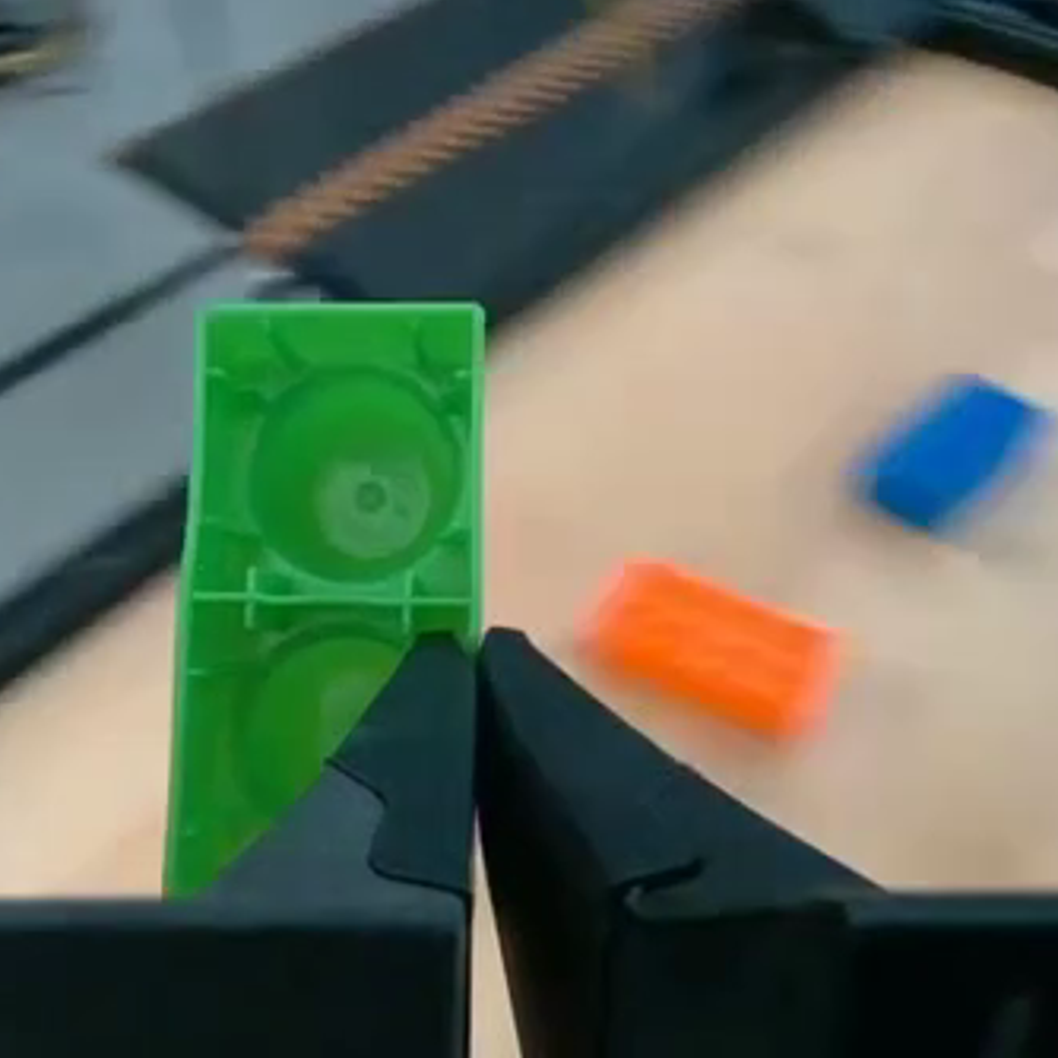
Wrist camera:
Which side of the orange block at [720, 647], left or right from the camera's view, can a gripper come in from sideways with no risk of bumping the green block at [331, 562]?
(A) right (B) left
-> (A) right
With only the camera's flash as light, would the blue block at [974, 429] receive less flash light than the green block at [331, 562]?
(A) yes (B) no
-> (A) yes
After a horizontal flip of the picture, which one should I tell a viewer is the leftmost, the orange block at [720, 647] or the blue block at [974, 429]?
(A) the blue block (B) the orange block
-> (A) the blue block
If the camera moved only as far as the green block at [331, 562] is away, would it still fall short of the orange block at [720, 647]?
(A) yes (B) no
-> (A) yes
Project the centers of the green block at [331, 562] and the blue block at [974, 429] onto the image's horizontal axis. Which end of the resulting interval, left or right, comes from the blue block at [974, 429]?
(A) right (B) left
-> (A) right
